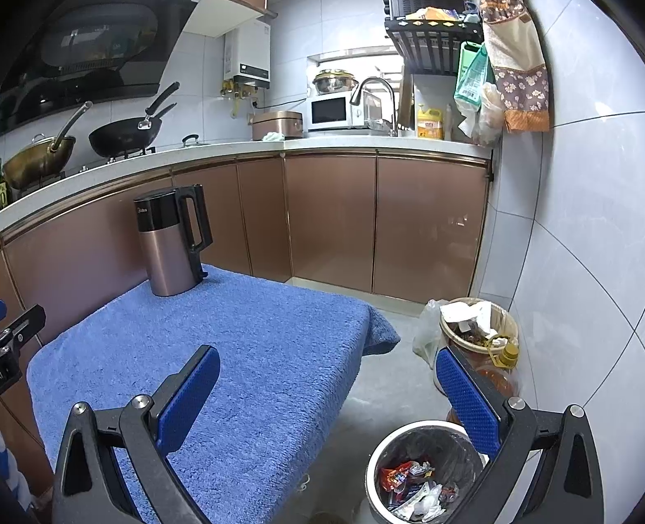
* **closer one (the spot at pixel (258,211), the spot at pixel (316,125)):** The spot at pixel (258,211)
* **closer one (the spot at pixel (419,176), the spot at pixel (185,222)):** The spot at pixel (185,222)
* **closer one (the spot at pixel (305,237), the spot at pixel (264,478)):** The spot at pixel (264,478)
* **the spot at pixel (140,333) distance from viewpoint:** 39.1 cm
* **true distance the spot at pixel (316,125) to the spot at pixel (419,176):** 93.2 cm
